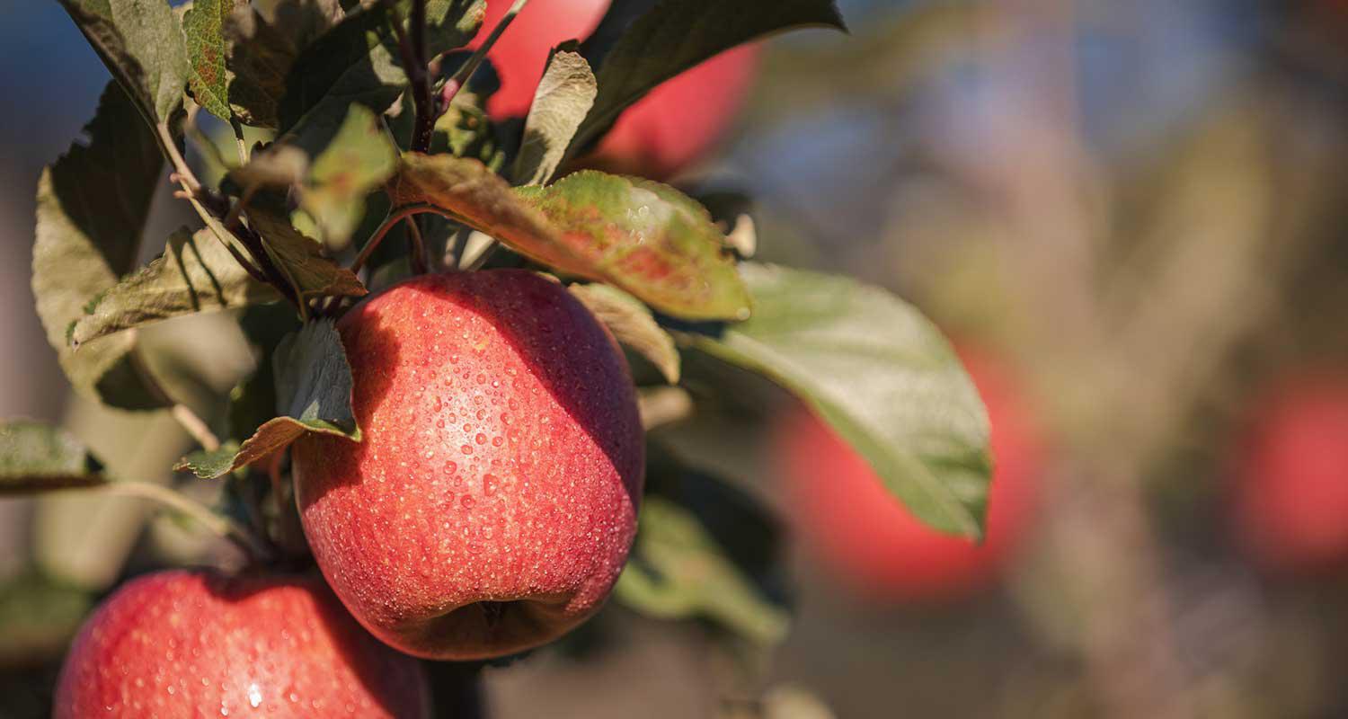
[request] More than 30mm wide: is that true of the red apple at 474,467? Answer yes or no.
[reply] Yes.
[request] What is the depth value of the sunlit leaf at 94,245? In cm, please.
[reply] 42.0
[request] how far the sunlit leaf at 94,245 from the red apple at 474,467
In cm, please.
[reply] 12.6
